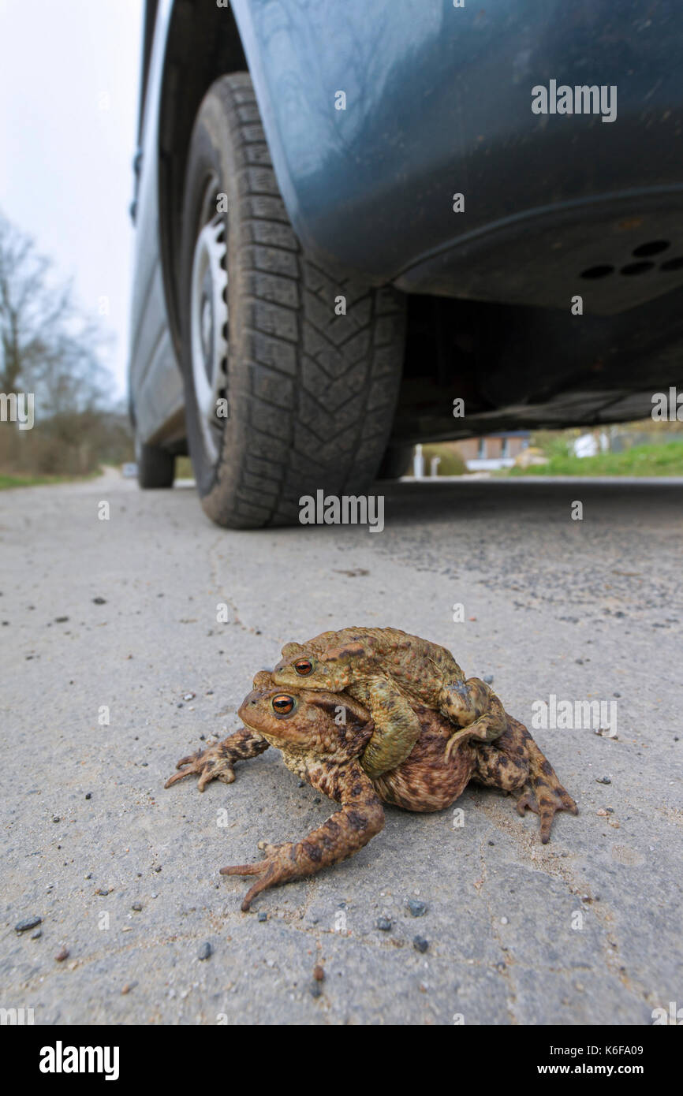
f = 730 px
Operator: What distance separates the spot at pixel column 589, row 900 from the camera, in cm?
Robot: The distance between the lens and the spot at pixel column 589, row 900 is 35.8 centimeters.
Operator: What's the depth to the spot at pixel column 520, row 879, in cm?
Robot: The spot at pixel column 520, row 879 appears at a camera distance of 37.2 centimeters.
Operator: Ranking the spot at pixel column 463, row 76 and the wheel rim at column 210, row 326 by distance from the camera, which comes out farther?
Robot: Of the spot at pixel column 463, row 76 and the wheel rim at column 210, row 326, the one with the larger depth is the wheel rim at column 210, row 326.
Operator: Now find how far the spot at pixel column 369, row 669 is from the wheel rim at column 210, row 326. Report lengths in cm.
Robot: From the wheel rim at column 210, row 326 to the spot at pixel column 369, row 669 it is 80.2 centimeters.
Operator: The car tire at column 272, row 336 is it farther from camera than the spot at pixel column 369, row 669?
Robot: Yes.
